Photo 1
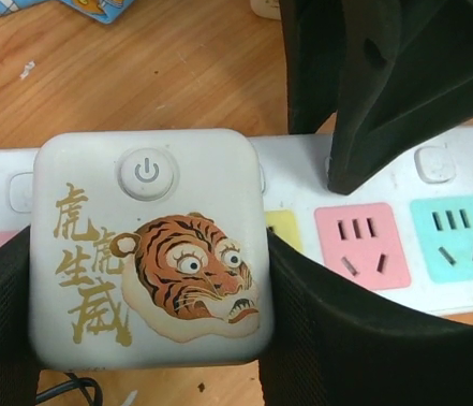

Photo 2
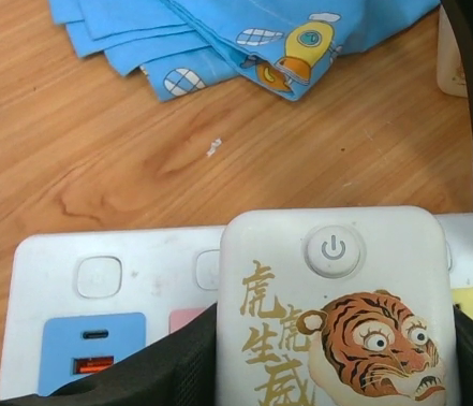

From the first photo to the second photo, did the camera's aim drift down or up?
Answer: up
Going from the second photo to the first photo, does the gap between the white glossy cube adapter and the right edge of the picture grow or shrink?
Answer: grow
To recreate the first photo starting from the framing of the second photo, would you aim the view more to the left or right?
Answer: right
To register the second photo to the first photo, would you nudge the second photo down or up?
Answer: up
